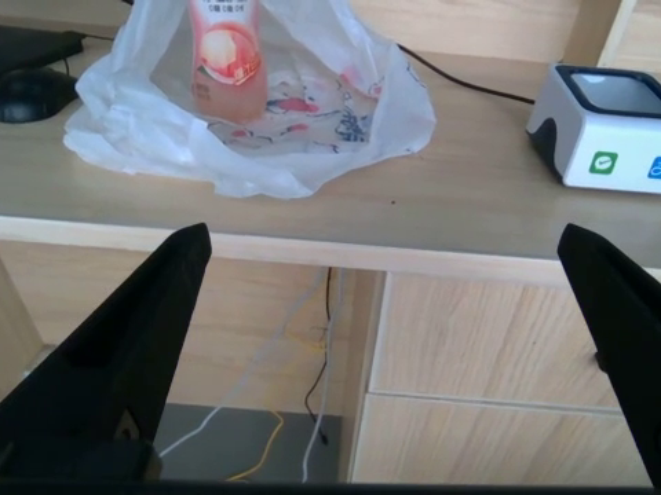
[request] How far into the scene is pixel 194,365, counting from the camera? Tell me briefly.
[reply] The picture puts pixel 194,365 at a depth of 109.8 cm.
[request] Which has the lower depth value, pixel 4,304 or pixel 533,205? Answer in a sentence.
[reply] Of pixel 4,304 and pixel 533,205, the one in front from the camera's view is pixel 533,205.
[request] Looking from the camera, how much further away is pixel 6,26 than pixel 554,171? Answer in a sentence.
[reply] Pixel 6,26 sits deeper in the scene than pixel 554,171, by 22.9 cm.
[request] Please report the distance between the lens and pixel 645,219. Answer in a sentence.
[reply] In this image, the depth of pixel 645,219 is roughly 30.6 cm.
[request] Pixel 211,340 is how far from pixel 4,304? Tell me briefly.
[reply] distance from pixel 4,304 to pixel 211,340 is roughly 42.8 cm
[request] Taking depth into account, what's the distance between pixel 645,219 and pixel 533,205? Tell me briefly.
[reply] distance from pixel 645,219 to pixel 533,205 is roughly 7.7 cm
